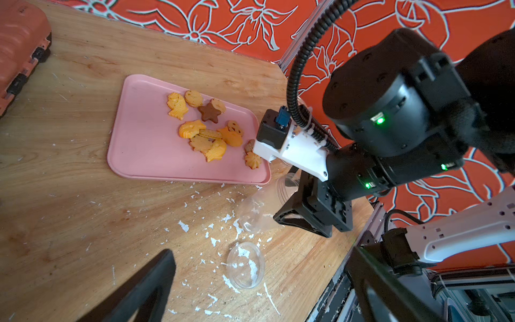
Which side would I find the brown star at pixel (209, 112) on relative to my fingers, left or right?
Left, no doubt.
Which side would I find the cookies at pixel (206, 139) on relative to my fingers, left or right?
Left, no doubt.
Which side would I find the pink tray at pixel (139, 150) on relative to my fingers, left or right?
Left, no doubt.
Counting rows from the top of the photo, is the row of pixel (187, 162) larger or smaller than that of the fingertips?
The row number is smaller for pixel (187, 162).
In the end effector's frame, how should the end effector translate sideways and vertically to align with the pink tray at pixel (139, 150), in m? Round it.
Shift 0.20 m left and 0.04 m down.
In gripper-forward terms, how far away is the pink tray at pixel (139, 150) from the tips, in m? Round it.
0.21 m more.
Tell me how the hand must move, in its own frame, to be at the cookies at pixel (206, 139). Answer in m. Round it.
You'd move 0.11 m left, 0.05 m down and 0.29 m forward.
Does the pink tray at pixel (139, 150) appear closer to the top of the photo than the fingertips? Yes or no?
Yes.
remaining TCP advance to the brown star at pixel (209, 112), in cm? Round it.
About 36 cm along the axis.
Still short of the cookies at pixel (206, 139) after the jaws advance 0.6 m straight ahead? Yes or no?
no
